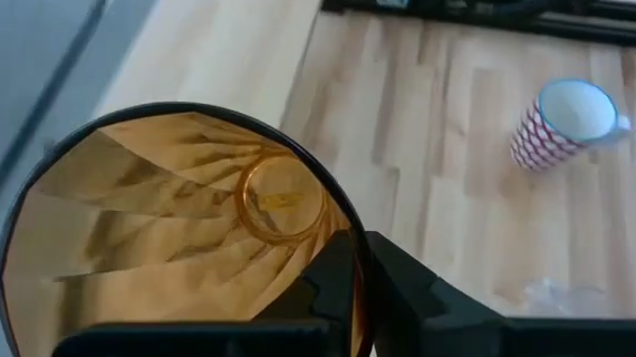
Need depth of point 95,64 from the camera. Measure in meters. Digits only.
1.733
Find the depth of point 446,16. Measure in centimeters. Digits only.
58.9
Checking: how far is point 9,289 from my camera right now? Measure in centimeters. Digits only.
11.7
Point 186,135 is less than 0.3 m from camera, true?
yes
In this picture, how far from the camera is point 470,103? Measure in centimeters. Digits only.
53.4
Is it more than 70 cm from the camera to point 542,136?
no
